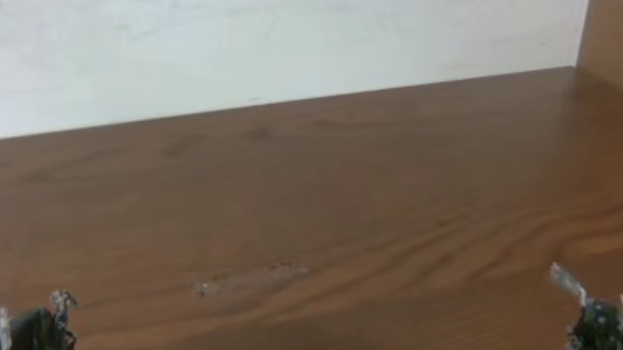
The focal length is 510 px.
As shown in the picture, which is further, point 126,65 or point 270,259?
point 126,65

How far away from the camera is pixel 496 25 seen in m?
0.648

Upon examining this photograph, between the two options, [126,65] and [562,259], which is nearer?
[562,259]

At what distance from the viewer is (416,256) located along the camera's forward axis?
374 millimetres

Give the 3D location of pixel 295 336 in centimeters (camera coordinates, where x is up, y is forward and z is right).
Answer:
(-9.9, 31.3, -1.0)

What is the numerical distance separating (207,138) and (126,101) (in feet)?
0.378

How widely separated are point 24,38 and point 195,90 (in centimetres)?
18.3

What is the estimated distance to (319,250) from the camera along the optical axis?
1.259 feet

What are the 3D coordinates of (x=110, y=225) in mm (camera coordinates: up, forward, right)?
(-41, 419, -166)

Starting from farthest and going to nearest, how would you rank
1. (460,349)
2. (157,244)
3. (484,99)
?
(484,99), (157,244), (460,349)

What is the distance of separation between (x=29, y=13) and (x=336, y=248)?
0.400 metres

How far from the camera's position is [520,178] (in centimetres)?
46.2

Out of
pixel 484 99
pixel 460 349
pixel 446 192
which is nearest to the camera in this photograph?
pixel 460 349

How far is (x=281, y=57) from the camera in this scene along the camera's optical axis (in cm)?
60.1

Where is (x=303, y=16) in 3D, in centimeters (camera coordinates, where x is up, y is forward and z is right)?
(18.2, 58.3, -0.9)

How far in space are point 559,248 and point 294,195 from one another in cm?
21.4

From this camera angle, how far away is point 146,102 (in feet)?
1.928

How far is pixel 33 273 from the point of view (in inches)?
14.56

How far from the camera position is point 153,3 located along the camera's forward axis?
53.8cm

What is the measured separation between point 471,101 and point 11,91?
521 millimetres

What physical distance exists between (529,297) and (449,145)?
8.45 inches

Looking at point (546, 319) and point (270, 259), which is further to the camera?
point (270, 259)

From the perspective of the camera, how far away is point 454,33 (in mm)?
640
